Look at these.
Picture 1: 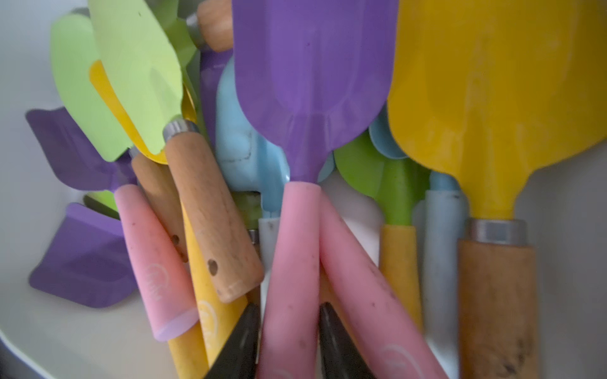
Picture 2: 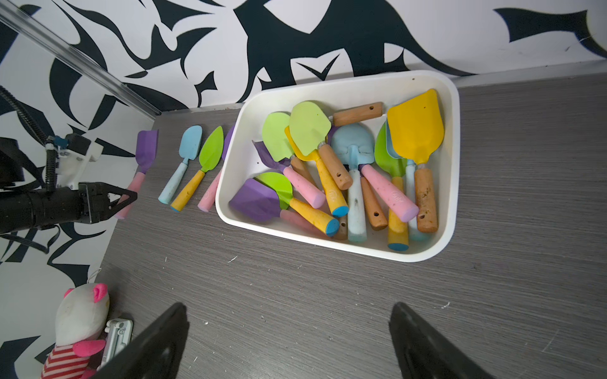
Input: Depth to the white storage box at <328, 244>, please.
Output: 0.278 m
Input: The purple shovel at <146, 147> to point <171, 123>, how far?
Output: 0.103 m
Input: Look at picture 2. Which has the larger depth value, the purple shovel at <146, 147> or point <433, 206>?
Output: the purple shovel at <146, 147>
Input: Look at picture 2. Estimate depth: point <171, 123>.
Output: 0.661 m
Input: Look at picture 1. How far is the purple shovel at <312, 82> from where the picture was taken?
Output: 0.089 m
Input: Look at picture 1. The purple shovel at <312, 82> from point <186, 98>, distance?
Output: 0.068 m
